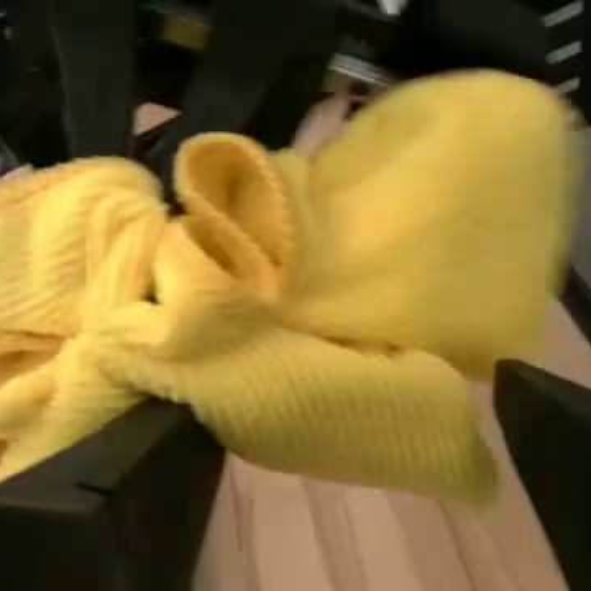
To center the yellow towel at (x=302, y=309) on the tool axis, the gripper moves 0.5 inches to the left and 0.8 inches up.
